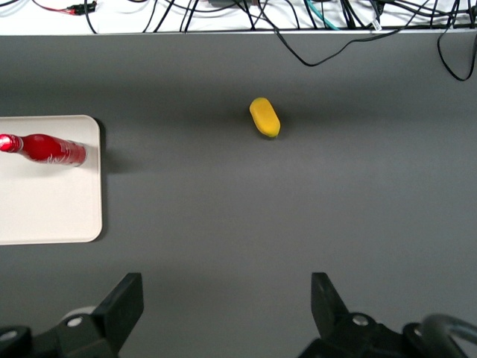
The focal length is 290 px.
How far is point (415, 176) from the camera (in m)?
0.631
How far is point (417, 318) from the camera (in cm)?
62.6
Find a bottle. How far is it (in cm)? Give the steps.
Pixel: (40, 148)
Endpoints: (41, 163), (44, 134)
Span in the image = sqrt((44 - 41)^2 + (163 - 134)^2) = 29 px
True span: about 4.9 cm
Depth = focal length * true span / span in the image = 290 * 4.9 / 29 = 49.0 cm
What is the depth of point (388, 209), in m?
0.628
